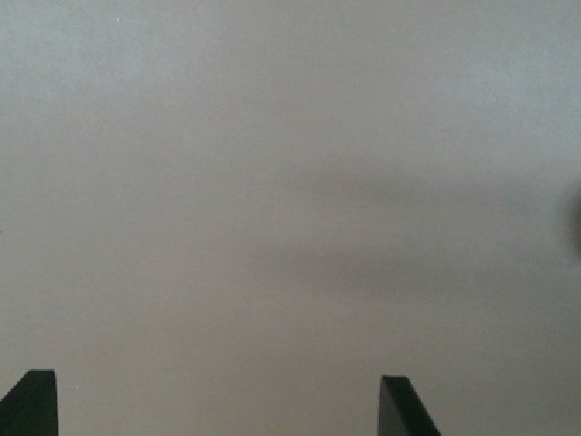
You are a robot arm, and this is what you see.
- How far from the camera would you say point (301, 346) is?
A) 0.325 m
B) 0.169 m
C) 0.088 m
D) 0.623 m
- D
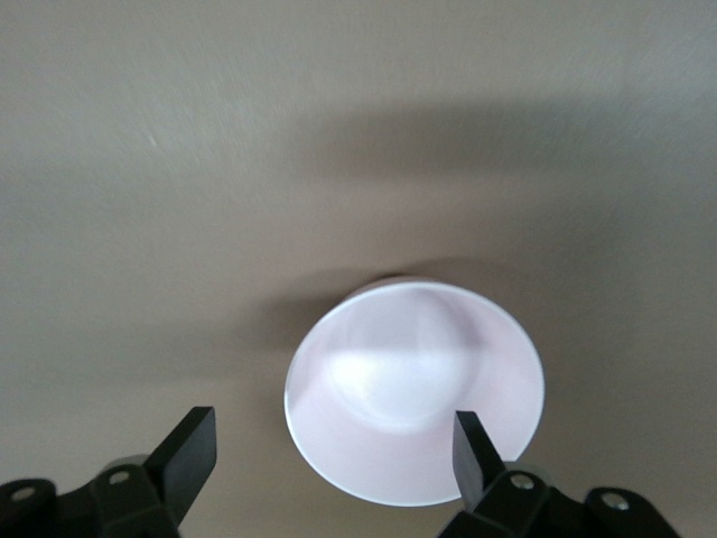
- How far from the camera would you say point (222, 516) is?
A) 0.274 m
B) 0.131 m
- A
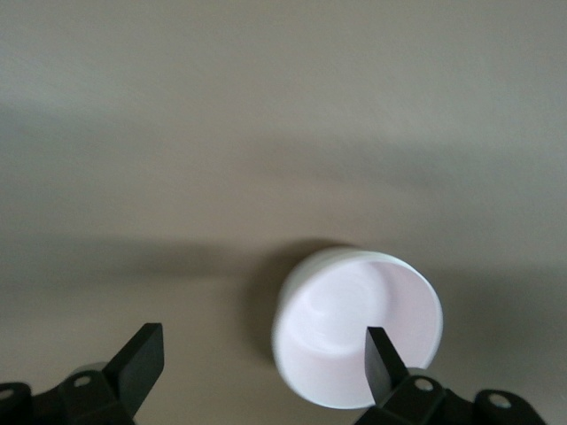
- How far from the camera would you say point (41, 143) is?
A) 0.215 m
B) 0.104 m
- A
